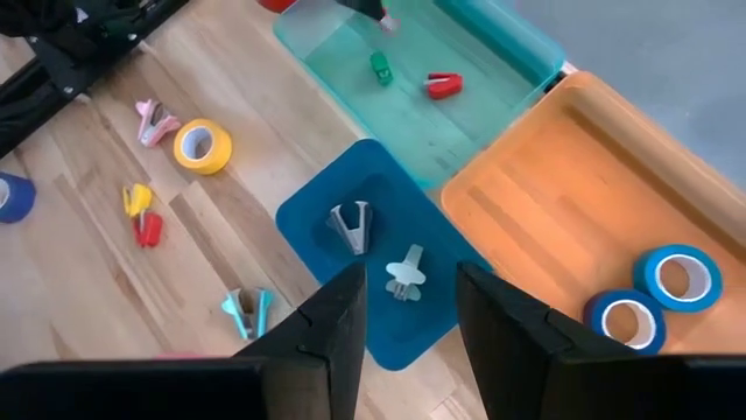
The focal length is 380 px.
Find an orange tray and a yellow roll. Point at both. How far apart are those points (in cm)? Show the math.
Orange tray: pixel (586, 190), depth ~ 38.5 cm
Yellow roll: pixel (201, 133), depth ~ 45.3 cm
Offset across the image ~ 43.4 cm
Depth offset = 45.3 - 38.5 = 6.8 cm
Total distance = sqrt(offset across the image**2 + depth offset**2) = sqrt(43.4**2 + 6.8**2) = 43.9 cm
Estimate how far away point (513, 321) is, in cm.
7.0
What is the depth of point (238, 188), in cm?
44.7
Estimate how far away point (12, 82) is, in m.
0.51
